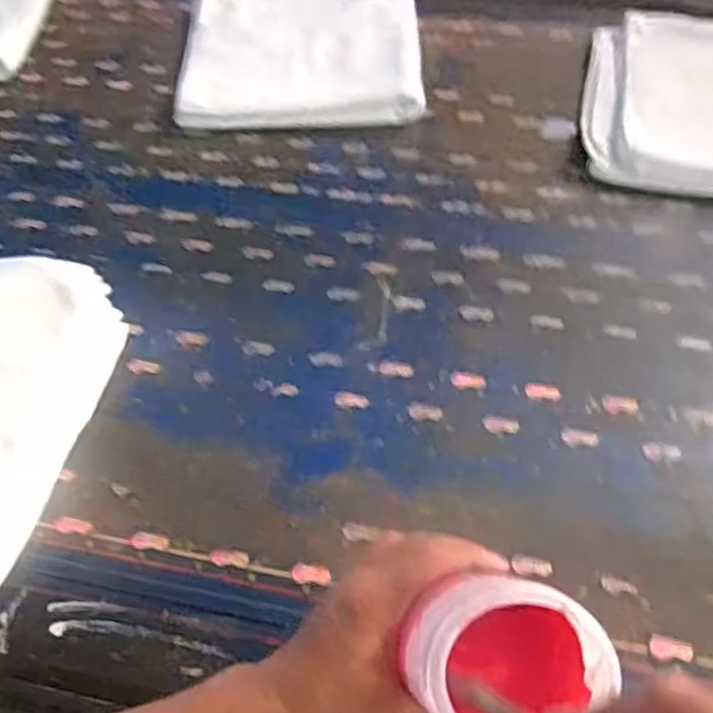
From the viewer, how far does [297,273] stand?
893 millimetres

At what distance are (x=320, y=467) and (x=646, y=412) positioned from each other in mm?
339

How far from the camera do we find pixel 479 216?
97.5 centimetres

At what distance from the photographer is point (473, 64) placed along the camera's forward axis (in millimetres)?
1253

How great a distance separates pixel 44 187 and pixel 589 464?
31.58 inches

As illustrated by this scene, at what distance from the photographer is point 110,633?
22.51 inches

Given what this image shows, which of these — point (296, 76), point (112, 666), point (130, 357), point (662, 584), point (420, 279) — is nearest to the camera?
point (112, 666)

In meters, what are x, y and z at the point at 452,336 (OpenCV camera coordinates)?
(0.102, -0.016, 0.827)

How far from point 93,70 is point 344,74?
42.0 centimetres

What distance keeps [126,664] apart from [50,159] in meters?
0.783

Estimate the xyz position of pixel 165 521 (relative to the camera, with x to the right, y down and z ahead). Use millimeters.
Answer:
(-183, 158, 651)

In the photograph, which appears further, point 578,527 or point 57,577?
point 578,527

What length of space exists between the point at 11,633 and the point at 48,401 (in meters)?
0.245

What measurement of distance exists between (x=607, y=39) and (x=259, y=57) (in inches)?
21.24

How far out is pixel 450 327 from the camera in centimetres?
83.8

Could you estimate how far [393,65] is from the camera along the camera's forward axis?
1.176m

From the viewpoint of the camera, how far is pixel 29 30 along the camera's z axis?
4.281 feet

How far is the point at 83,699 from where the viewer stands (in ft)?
1.789

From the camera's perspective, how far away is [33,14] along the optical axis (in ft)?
4.416

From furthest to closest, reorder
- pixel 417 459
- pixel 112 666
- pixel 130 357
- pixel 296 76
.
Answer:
pixel 296 76
pixel 130 357
pixel 417 459
pixel 112 666

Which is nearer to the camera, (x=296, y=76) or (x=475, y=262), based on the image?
(x=475, y=262)

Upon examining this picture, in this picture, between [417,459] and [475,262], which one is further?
[475,262]

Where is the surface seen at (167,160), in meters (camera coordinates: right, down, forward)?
(-0.269, -0.267, 1.035)
